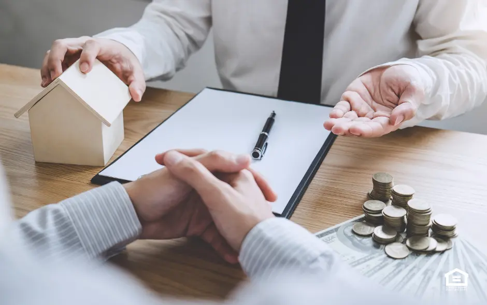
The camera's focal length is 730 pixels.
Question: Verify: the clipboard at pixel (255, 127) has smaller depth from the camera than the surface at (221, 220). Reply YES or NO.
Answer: NO.

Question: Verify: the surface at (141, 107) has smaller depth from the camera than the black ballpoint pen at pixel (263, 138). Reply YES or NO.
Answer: NO.

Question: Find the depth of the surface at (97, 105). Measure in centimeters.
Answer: Approximately 94.3 centimeters.

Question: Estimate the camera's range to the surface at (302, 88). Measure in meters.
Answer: Approximately 1.208 meters.

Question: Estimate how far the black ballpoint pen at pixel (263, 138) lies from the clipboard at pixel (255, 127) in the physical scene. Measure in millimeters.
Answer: Approximately 57 millimeters.

